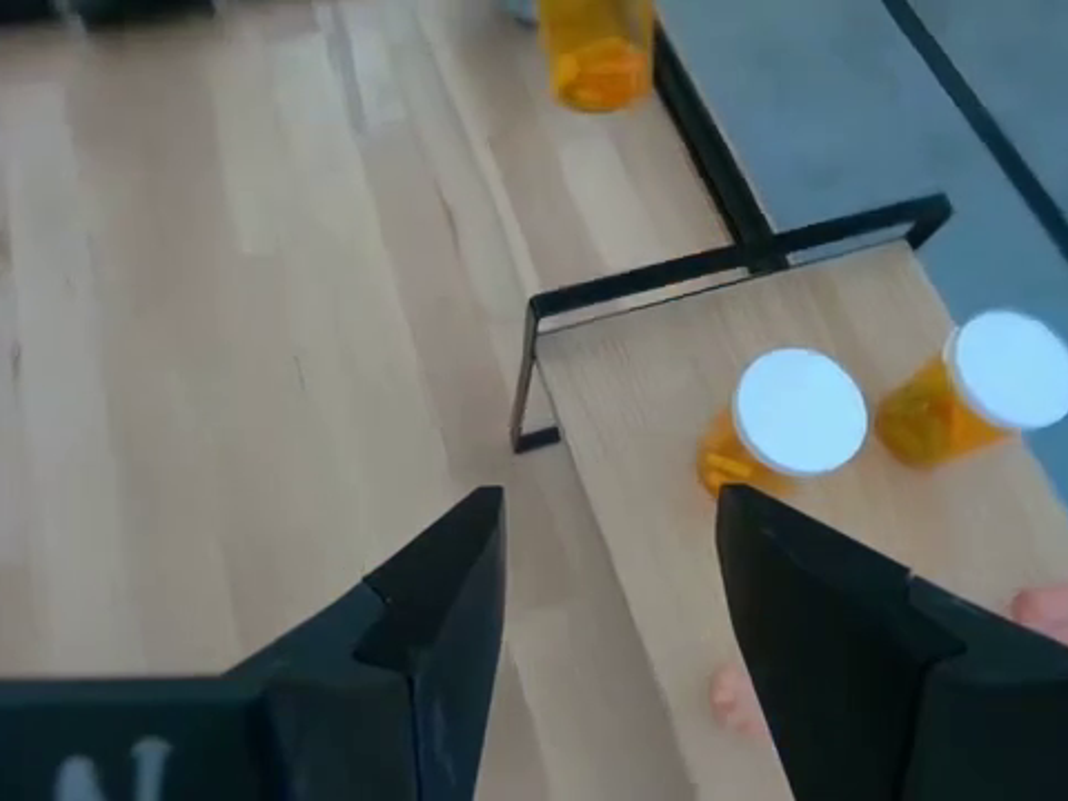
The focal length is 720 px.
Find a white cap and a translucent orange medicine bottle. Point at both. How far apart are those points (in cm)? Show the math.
White cap: at (797, 401), depth ≈ 24.7 cm
Translucent orange medicine bottle: at (595, 32), depth ≈ 24.9 cm
Offset in the image plane ≈ 14.7 cm
Depth offset = 24.9 − 24.7 = 0.2 cm
Straight-line distance = √(offset in the image plane² + depth offset²) = √(14.7² + 0.2²) = 14.7 cm
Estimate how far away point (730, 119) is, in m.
1.618
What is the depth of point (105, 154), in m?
0.505
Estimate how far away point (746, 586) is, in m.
0.099
